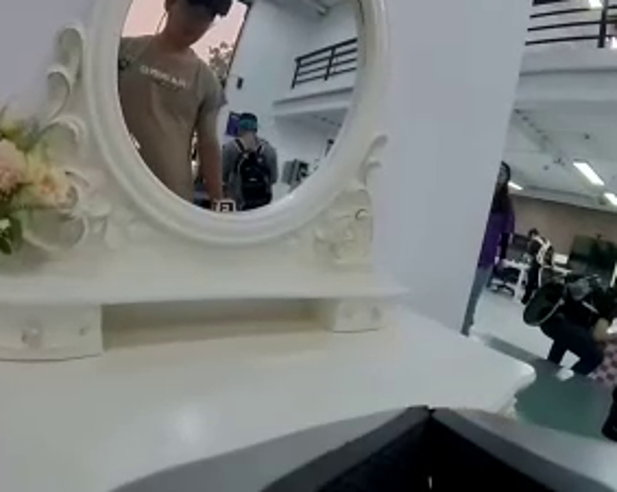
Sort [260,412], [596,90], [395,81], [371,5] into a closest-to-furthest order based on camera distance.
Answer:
[260,412] → [371,5] → [395,81] → [596,90]

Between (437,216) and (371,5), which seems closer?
(371,5)

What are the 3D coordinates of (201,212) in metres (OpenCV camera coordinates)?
(-0.188, -0.058, 0.602)

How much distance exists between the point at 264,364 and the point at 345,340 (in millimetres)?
179

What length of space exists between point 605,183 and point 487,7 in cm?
432.2

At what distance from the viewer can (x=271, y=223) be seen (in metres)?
0.664

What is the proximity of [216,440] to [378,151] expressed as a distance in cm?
63.6

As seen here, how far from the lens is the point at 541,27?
2420mm

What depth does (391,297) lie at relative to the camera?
68.4 centimetres

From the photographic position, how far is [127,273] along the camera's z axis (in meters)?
0.517

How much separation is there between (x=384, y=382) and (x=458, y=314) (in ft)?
2.532

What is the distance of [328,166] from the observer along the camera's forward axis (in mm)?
707

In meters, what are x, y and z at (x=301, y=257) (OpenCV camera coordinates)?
(-0.014, 0.025, 0.717)

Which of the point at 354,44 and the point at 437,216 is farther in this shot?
the point at 437,216

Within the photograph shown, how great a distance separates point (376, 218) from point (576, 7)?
12.600ft

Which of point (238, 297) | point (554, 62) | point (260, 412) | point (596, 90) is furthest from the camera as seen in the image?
point (554, 62)

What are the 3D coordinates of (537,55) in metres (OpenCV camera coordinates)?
(2.129, -1.988, 2.442)

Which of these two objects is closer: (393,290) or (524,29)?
(393,290)

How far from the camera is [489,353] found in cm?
62.5

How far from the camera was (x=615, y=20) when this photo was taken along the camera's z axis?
1806 mm

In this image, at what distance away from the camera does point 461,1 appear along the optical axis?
752 mm

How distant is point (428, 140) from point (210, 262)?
0.624 metres

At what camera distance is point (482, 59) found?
0.863m
